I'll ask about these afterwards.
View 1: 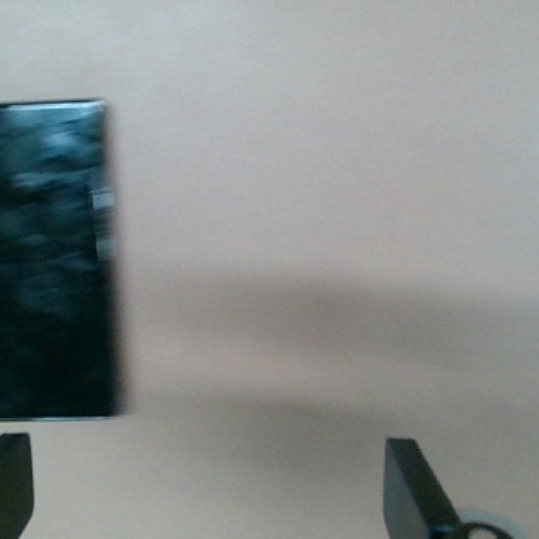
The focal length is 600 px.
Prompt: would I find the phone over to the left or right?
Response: left

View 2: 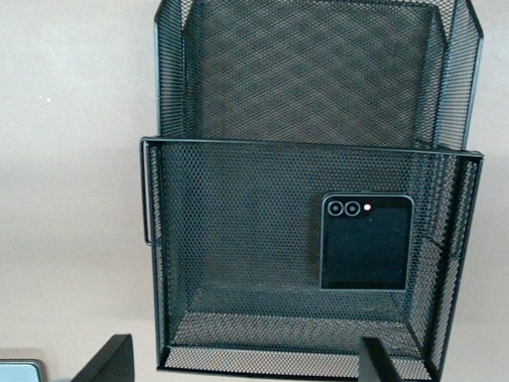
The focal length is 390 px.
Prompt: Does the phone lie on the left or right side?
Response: right

